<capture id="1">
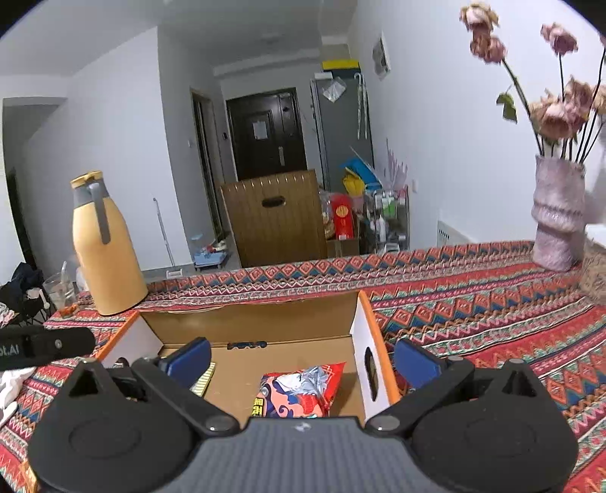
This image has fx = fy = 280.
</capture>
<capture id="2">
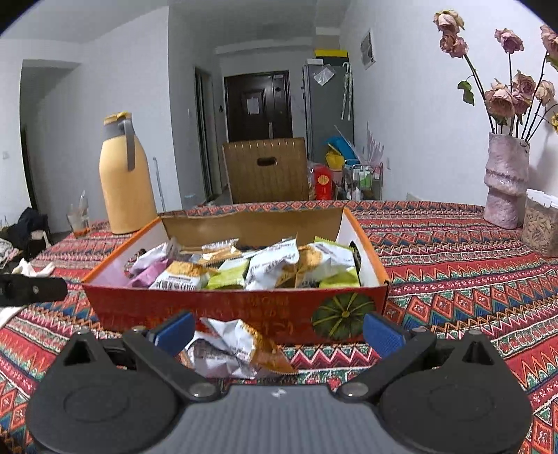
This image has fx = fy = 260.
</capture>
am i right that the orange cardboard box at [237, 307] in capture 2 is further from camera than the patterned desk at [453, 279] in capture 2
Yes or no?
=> No
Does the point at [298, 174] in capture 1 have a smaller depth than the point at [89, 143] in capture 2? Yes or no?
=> Yes
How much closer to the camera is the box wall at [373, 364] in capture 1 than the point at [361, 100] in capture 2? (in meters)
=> 1.959m
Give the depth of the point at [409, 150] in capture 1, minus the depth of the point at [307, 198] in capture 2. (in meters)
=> 0.431m
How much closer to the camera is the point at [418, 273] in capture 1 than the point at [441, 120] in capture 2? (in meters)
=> 0.417m
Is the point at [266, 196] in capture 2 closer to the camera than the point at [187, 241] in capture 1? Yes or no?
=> Yes
